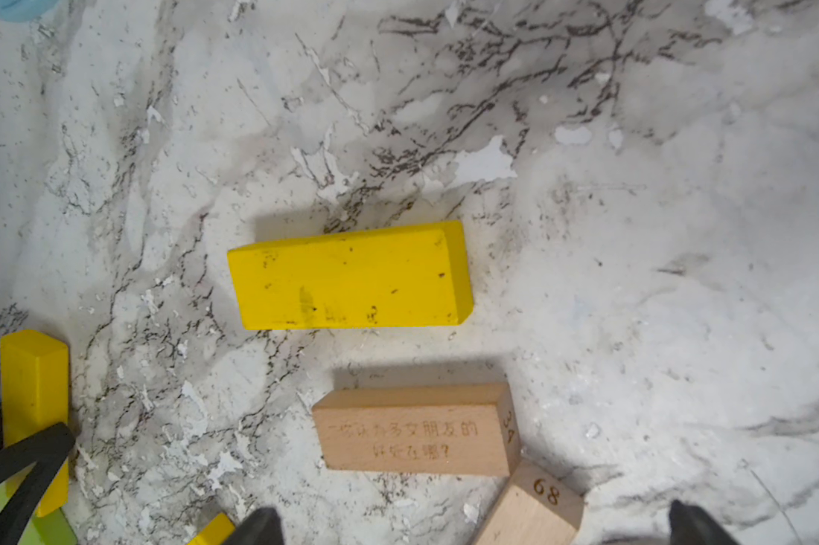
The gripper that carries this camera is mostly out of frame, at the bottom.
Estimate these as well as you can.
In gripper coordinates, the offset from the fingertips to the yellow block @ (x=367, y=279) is 1.3 inches to the left, 0.3 inches up and 3.3 inches forward.
